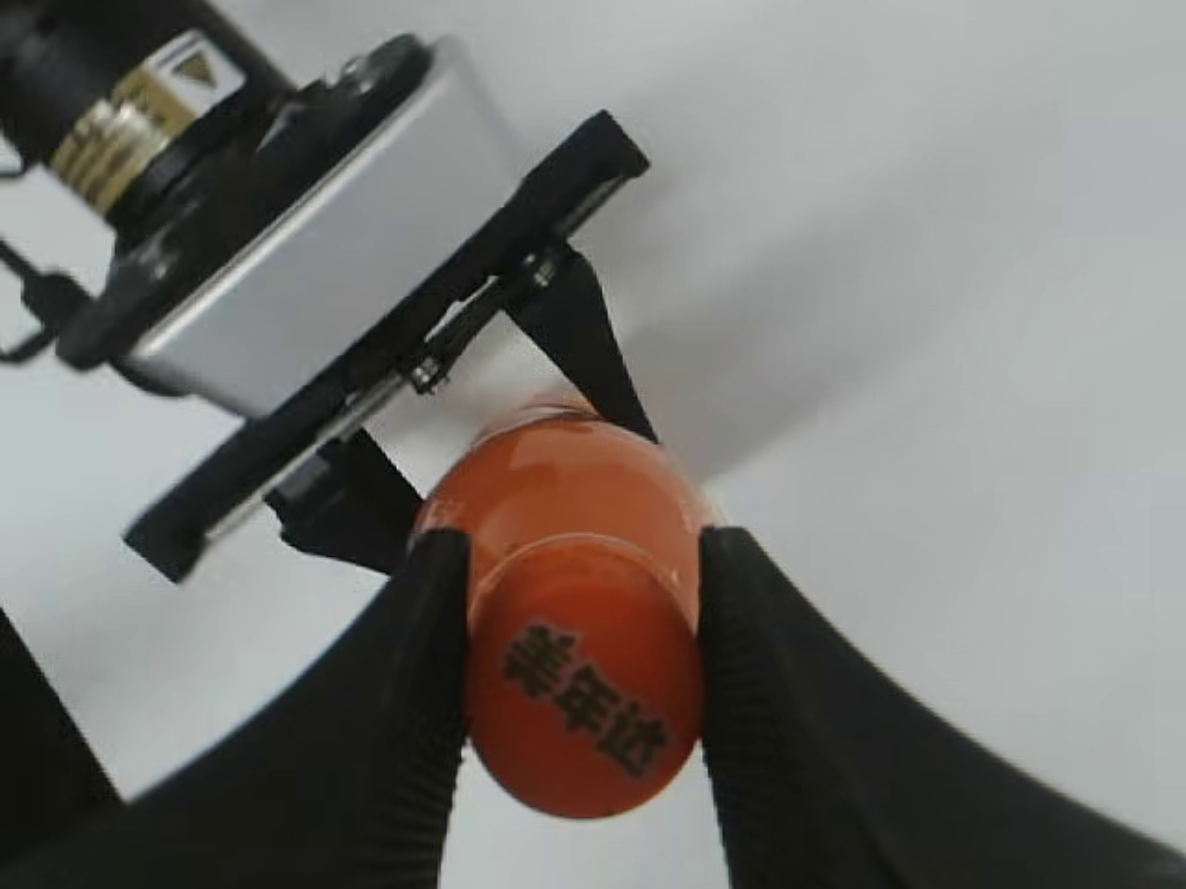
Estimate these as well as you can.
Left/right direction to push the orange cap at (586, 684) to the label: left.
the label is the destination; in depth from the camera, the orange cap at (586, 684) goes farther
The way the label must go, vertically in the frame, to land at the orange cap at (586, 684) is down.
